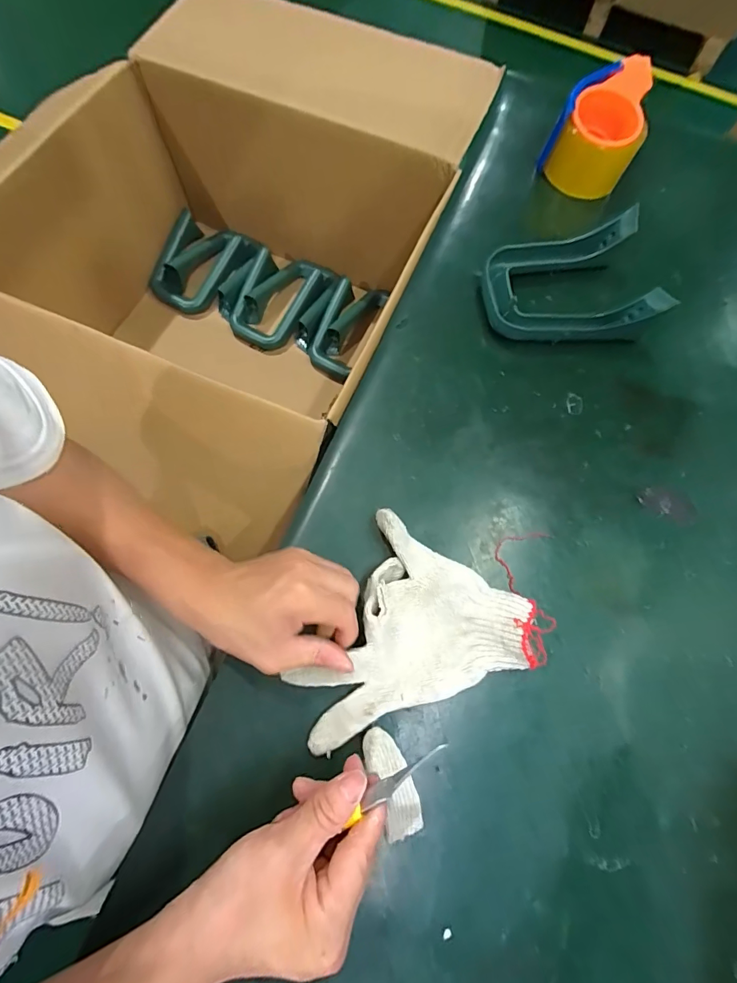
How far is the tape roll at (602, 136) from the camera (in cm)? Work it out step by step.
Endpoints: (639, 54), (570, 198)
Real size ~ 19.1 cm
Size in the image = sqrt((639 - 570)**2 + (198 - 54)**2) = 160 px
Focal length ~ 430 px
Depth = focal length * real size / size in the image = 430 * 19.1 / 160 = 51.3 cm
